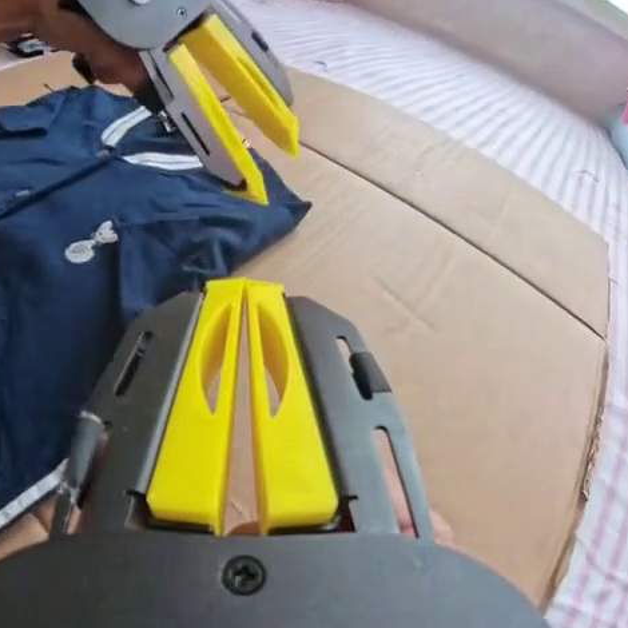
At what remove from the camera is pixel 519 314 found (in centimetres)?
53.3

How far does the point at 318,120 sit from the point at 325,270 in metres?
0.462

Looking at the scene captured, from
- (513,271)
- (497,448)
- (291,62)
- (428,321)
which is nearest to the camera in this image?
(497,448)

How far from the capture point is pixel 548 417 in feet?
1.429

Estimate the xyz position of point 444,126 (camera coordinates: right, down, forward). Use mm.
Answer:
(408, -545, 1003)

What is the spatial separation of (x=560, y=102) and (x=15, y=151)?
2.638 metres

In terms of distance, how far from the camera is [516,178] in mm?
809

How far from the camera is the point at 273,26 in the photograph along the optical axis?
1383 mm

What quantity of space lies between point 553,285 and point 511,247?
10.2 cm

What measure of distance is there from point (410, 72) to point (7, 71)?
58.11 inches

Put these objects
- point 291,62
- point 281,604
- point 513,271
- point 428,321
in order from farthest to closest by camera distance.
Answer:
point 291,62 > point 513,271 > point 428,321 > point 281,604

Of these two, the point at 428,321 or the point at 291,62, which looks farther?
the point at 291,62

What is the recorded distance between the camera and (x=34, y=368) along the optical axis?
12.49 inches

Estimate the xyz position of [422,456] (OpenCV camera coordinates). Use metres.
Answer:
(0.117, 0.148, 0.374)

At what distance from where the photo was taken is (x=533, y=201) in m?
0.766

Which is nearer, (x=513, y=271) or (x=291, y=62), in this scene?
(x=513, y=271)

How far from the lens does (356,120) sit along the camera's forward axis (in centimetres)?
80.6

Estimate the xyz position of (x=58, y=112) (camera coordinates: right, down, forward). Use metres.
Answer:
(-0.533, -0.428, 0.590)

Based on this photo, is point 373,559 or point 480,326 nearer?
point 373,559

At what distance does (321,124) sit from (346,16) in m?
1.715

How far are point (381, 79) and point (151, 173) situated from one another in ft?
3.313

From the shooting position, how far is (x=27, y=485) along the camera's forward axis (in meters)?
0.260

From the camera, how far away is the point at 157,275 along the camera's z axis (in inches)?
15.90
